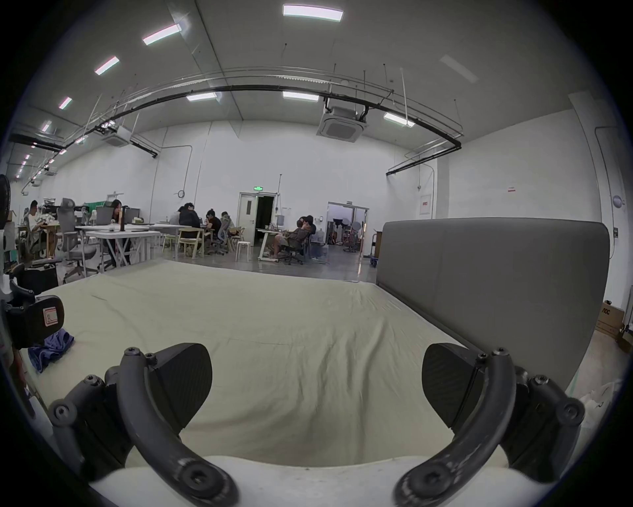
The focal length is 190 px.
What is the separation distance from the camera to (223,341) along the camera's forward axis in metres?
0.499

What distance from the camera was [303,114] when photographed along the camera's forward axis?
5882 millimetres

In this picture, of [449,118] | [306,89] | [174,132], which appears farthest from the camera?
[174,132]

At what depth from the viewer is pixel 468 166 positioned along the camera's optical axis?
206.14 inches

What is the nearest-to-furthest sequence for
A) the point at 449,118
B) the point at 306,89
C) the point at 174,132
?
1. the point at 306,89
2. the point at 449,118
3. the point at 174,132

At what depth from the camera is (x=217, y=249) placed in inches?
179.87

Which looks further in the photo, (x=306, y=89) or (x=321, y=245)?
(x=321, y=245)

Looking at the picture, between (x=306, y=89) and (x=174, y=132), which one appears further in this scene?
(x=174, y=132)

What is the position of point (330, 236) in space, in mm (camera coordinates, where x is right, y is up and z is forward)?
(574, 725, 7775)

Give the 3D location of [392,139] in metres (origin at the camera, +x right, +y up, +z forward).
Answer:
(3.290, 4.951, 6.749)

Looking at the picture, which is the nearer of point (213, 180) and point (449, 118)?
point (449, 118)

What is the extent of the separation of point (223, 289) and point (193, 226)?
343.8 centimetres

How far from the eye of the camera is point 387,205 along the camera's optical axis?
24.812 ft

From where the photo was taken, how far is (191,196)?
6.336m

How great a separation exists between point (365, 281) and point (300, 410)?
3725 millimetres

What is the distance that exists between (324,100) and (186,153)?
649.8cm

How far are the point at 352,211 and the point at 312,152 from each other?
294.5cm

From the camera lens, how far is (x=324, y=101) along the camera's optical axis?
3176mm

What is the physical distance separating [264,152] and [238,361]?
7.764m

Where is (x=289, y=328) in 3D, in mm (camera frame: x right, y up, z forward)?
(-100, -276, 653)

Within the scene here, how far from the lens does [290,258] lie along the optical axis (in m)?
4.888

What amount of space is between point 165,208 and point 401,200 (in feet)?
33.928

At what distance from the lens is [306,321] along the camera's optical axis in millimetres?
729
